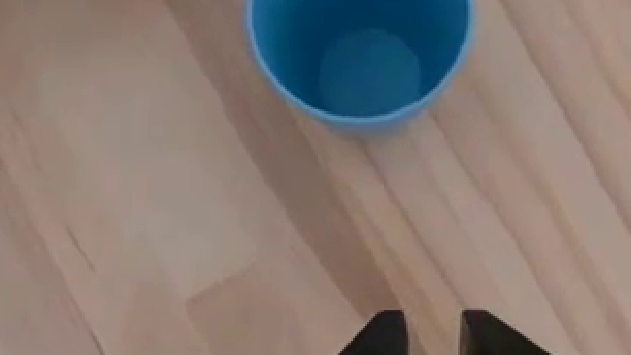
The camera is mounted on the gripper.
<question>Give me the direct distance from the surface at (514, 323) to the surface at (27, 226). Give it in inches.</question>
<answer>About 9.6in</answer>
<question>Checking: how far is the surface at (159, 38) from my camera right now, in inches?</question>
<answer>About 13.7in</answer>
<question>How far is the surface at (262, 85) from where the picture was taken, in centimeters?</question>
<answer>About 34.0cm</answer>
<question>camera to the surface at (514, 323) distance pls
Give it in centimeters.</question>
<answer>About 31.7cm</answer>
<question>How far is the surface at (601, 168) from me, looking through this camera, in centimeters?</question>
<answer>About 31.9cm</answer>
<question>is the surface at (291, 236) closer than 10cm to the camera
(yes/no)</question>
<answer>No</answer>
